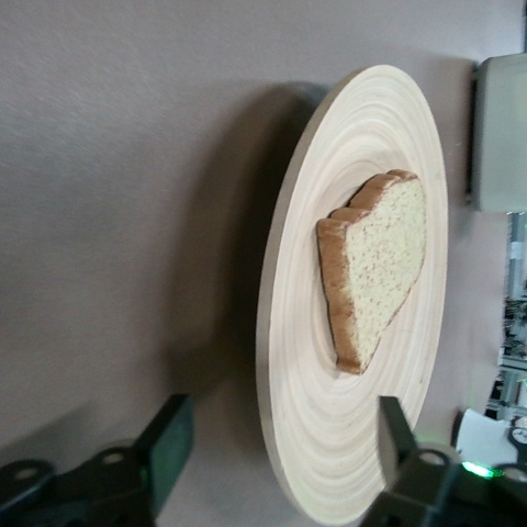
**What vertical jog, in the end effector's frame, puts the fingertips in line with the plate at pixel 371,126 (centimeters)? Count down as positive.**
-14.5

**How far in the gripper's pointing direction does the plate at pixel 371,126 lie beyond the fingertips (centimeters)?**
13.2

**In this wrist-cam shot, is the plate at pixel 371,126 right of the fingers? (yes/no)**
yes

